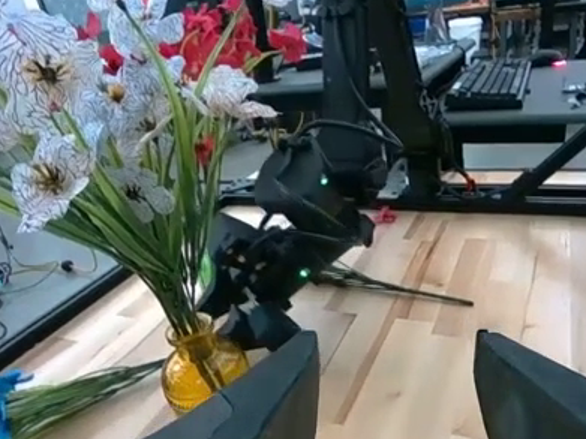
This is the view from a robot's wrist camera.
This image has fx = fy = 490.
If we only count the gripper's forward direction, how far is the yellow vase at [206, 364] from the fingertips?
7.8 inches

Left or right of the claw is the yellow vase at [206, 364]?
Left

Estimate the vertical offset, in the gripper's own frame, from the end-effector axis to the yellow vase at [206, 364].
4.9 inches down

